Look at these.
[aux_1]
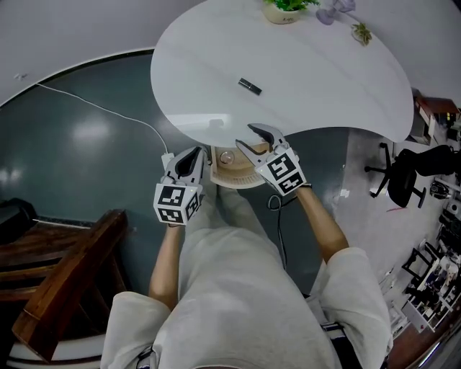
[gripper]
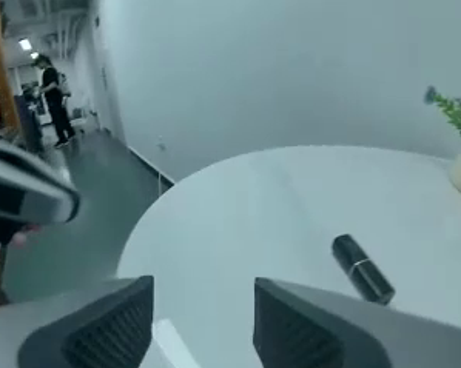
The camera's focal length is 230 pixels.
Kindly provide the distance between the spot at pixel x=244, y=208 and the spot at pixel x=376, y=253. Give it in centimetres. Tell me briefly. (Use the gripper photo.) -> Looks like 16.3 centimeters.
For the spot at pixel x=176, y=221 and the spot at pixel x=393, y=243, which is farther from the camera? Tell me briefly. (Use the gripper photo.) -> The spot at pixel x=176, y=221, by depth.
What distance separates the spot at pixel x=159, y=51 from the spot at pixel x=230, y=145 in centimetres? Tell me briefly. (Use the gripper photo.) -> Close to 84.3 centimeters.
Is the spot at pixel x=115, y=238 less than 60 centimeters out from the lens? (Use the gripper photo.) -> No.
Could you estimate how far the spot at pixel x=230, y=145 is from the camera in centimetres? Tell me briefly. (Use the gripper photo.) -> 103.7 centimeters.
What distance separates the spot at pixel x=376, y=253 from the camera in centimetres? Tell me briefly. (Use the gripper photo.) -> Roughly 21.9 centimeters.
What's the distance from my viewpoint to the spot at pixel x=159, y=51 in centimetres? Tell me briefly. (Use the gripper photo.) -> About 129.7 centimeters.
